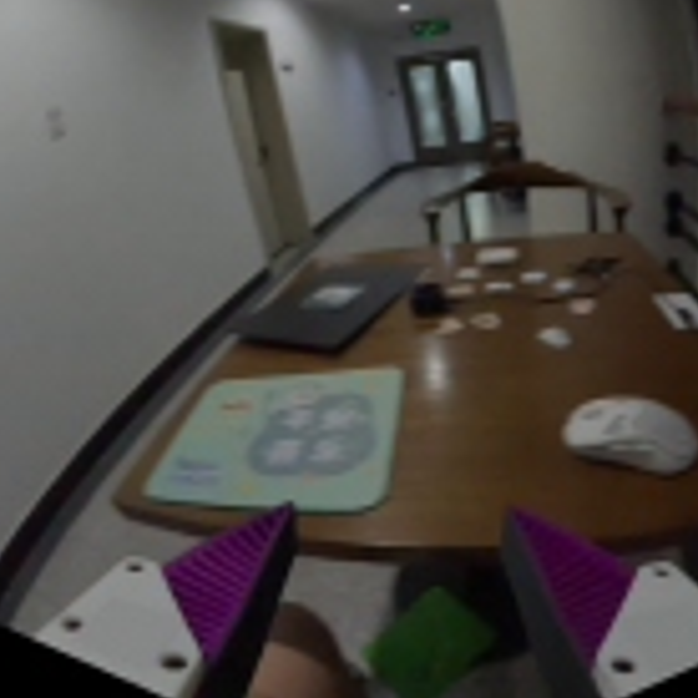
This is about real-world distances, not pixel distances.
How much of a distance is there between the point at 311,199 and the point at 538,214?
278.9 centimetres

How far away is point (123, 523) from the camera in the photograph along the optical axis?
4.829 feet

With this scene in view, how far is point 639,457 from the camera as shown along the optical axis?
0.296 m

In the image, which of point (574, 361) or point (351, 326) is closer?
point (574, 361)

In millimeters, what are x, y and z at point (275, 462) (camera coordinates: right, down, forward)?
(-74, 112, 427)

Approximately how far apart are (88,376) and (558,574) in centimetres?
216.3

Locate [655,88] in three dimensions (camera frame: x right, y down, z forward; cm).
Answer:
(109.7, -98.3, 111.7)

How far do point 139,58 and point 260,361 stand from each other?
2.284 metres

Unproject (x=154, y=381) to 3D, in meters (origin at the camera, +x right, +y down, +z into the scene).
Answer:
(-1.081, 0.176, 2.278)

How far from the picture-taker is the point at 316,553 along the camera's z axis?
34.9 centimetres

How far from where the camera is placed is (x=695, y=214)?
1.157m

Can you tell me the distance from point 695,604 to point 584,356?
439mm

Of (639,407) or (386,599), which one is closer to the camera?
(639,407)

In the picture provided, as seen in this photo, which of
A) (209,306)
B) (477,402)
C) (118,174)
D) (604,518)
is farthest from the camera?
(209,306)

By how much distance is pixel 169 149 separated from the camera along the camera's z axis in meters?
2.259

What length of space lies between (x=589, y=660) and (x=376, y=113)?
7.424 meters

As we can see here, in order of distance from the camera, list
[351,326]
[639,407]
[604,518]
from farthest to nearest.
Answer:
[351,326]
[639,407]
[604,518]

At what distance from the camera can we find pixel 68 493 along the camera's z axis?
1.628 meters

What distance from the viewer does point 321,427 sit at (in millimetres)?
461

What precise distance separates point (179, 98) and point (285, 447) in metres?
2.622

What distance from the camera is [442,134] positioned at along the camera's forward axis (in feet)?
21.234

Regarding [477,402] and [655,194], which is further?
[655,194]

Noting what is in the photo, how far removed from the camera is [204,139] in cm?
257.2
